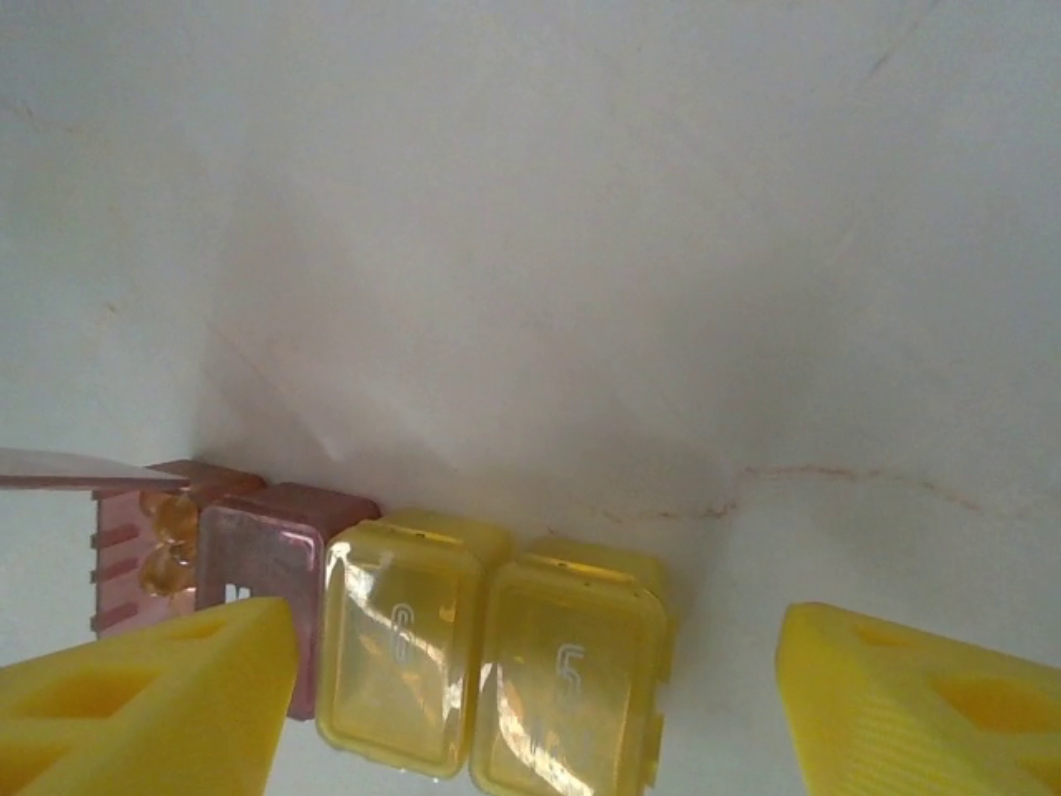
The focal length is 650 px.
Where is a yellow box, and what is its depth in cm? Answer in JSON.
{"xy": [406, 581], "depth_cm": 10.7}
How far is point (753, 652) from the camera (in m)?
0.117
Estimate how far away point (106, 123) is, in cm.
14.9
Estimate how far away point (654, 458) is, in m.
0.119
